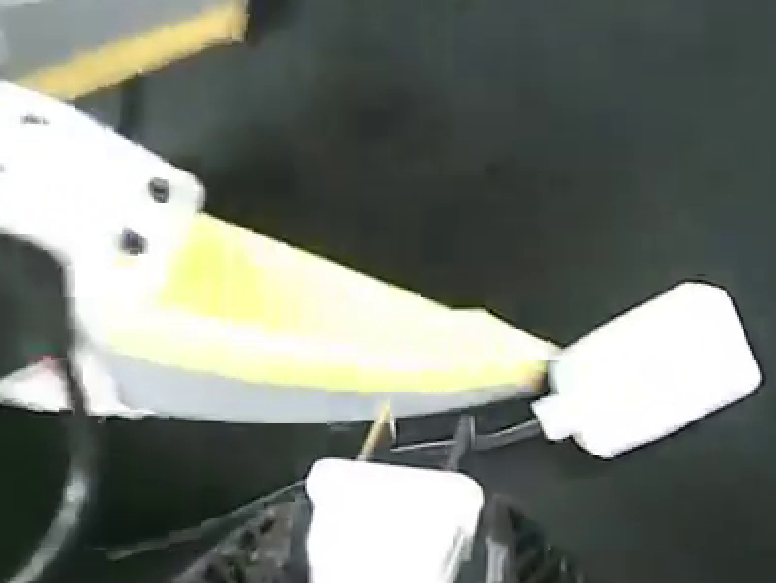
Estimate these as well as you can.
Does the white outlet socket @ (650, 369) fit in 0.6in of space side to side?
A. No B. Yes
A

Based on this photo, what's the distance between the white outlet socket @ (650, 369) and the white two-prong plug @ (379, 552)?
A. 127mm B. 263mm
A

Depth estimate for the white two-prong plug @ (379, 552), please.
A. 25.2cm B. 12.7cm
B

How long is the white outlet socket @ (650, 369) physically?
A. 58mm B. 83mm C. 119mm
A

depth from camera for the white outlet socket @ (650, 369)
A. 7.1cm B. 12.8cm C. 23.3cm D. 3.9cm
C

